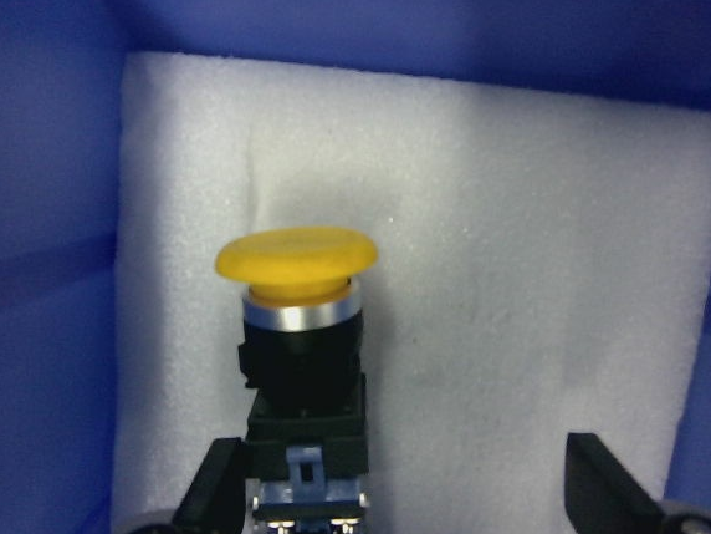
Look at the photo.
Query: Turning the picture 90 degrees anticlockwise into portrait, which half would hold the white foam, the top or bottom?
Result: top
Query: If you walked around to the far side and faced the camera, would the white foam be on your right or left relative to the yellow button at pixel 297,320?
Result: left
